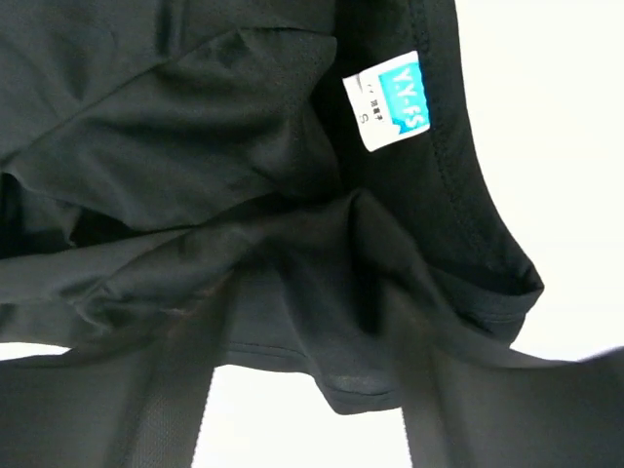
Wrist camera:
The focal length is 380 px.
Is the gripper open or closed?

The gripper is open.

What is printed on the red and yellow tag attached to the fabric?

The tag is actually white and blue, and it bears the letters "Y.Y-FS".

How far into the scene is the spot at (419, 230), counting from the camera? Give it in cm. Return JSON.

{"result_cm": 14.5}

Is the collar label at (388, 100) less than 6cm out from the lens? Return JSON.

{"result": false}

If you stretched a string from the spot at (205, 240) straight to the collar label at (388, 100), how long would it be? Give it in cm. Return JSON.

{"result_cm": 9.0}

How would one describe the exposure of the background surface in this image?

The background surface is very bright and appears overexposed.

